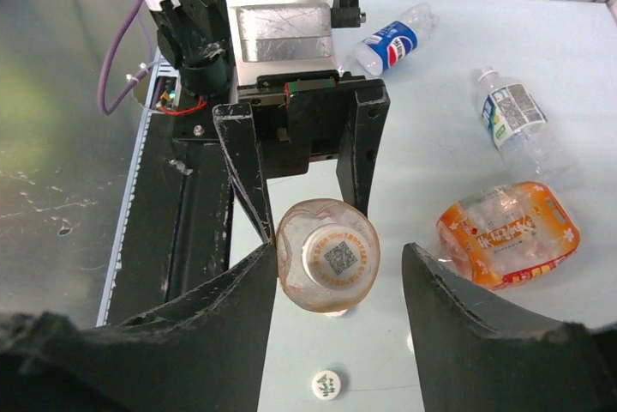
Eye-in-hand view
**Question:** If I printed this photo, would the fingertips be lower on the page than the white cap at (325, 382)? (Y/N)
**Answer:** N

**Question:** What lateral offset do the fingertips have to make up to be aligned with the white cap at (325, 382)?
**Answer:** Left: 0.015 m

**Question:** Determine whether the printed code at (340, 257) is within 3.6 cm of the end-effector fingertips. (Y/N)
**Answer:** Y

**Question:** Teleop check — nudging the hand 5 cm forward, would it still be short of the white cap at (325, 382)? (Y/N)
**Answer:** N

